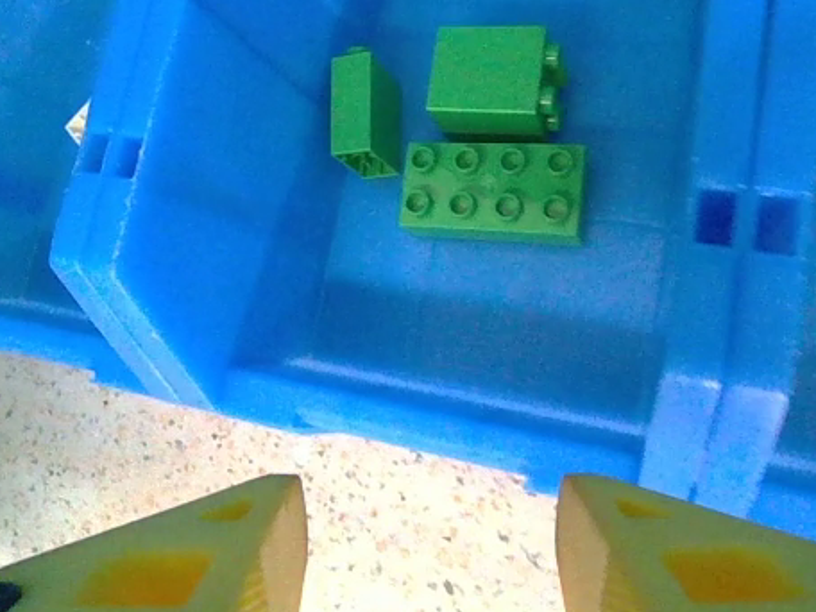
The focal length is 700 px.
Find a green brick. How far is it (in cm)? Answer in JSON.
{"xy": [364, 90], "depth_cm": 25.1}
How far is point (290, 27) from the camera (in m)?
0.234
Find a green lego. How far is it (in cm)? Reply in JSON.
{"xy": [514, 190], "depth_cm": 24.0}
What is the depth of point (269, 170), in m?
0.232
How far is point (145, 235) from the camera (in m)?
0.184
